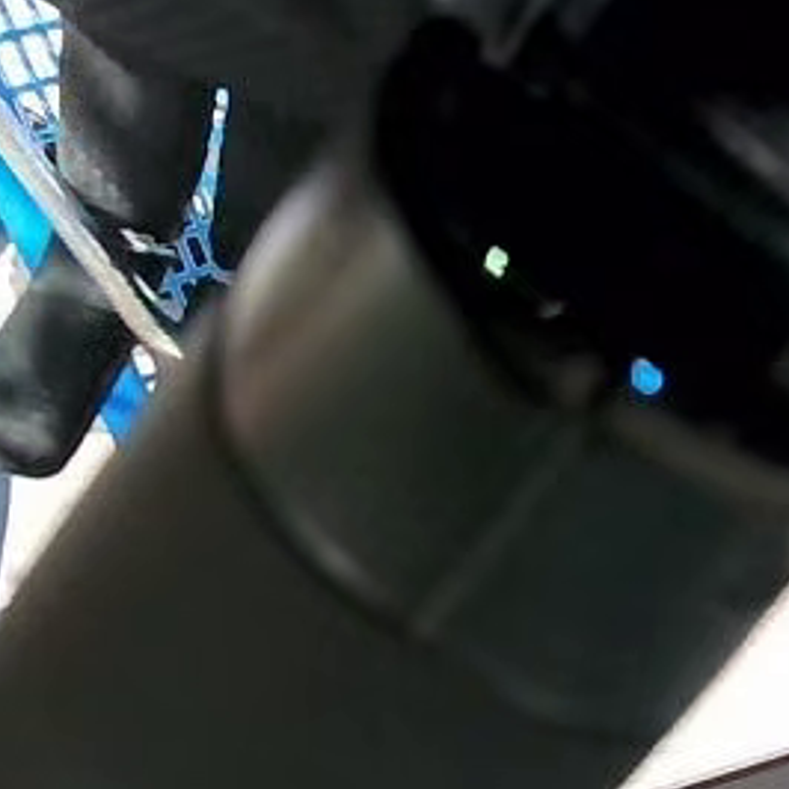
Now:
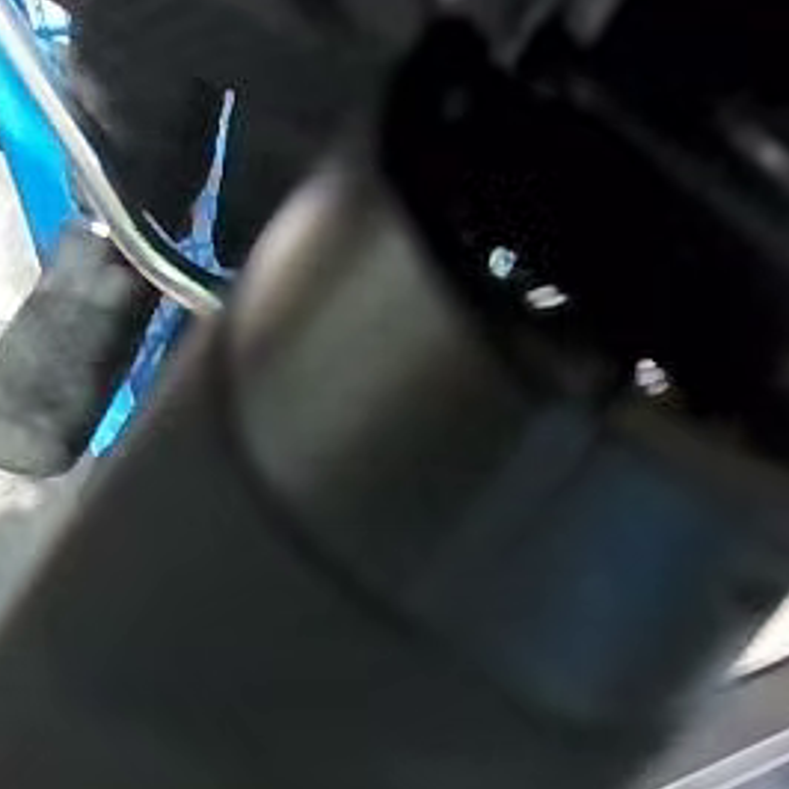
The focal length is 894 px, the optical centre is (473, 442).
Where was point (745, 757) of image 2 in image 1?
out of view
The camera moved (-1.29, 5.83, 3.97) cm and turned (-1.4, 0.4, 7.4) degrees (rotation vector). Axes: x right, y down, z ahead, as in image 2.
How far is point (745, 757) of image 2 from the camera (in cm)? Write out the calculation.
Match in image 1: out of view, so can't triangulate
Estimated depth: about 59.5 cm
